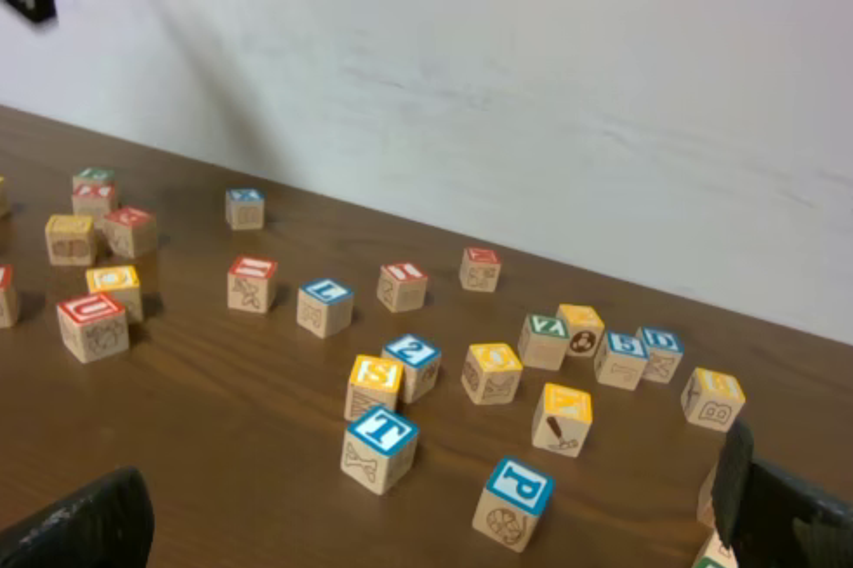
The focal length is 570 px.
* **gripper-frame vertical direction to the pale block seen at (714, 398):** Down
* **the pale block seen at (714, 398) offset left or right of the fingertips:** Right by 203 millimeters
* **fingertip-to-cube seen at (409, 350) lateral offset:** Left by 15 millimeters
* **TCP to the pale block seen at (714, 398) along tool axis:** 270 millimeters
